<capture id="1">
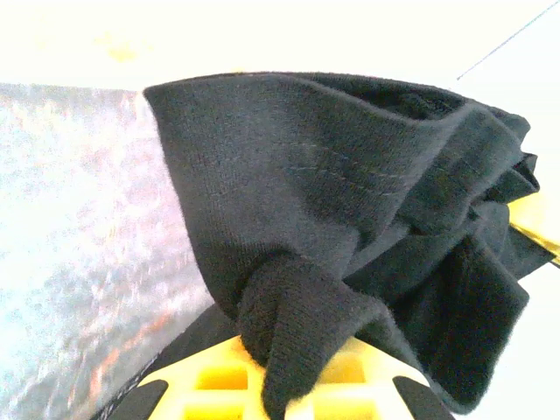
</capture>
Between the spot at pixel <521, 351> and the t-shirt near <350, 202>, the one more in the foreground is the t-shirt near <350, 202>.
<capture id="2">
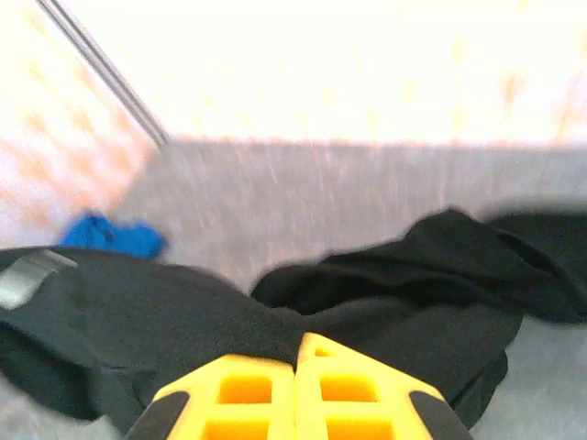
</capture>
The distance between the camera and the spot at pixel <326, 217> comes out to 57.8 cm.
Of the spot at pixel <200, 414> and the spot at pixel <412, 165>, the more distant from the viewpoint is the spot at pixel <412, 165>.
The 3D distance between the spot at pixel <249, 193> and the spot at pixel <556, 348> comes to 50.5 cm.
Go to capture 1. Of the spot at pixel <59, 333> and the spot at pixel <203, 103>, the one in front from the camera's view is the spot at pixel <203, 103>.
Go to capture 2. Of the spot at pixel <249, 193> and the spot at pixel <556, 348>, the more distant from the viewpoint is the spot at pixel <249, 193>.
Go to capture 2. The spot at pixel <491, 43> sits 46.0 cm from the camera.
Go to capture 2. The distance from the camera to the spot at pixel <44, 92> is 70.4 cm.
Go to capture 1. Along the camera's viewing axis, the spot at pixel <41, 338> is 24.5 cm out.
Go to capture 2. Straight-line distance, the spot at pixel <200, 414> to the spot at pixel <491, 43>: 54.7 cm.
